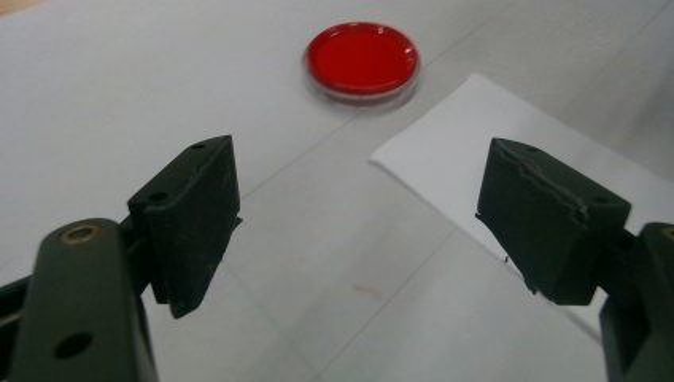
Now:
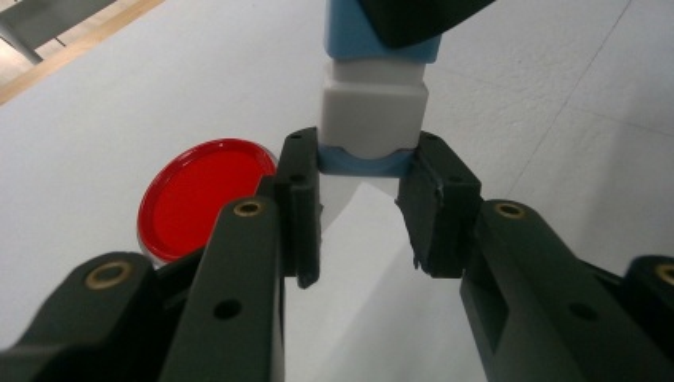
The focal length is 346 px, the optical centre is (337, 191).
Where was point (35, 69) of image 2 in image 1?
out of view
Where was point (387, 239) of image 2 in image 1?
[494, 108]
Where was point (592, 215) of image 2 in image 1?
[635, 116]
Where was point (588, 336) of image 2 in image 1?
on the gripper
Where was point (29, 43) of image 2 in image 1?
out of view
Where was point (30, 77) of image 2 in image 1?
out of view
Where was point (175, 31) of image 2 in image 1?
out of view
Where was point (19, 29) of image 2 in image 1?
out of view
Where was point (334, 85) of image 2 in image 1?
out of view
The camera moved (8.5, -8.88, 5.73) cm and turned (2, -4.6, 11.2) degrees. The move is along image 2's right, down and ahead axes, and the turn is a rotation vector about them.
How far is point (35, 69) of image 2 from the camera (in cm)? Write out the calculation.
Same point in image 1: out of view, so can't triangulate
Depth by eye ≈ 38.3 cm
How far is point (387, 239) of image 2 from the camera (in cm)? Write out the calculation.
Same point in image 1: (494, 108)
Lens distortion: small
Without the rotation = (494, 108) rotated by (-2, 4.6, -11.2) degrees = (508, 85)
Shift in y = 85 − 239 = -154 px
Pixels from centre = 85 − 191 = -106 px
Depth = (focal length × move down − pixels from centre × move ahead) ÷ shift = (346 × (-8.88) − (-106) × 5.73) ÷ (-154) = (-3072.48 − (-607.38)) ÷ (-154) = -2465.1 ÷ (-154) = 16.0 cm
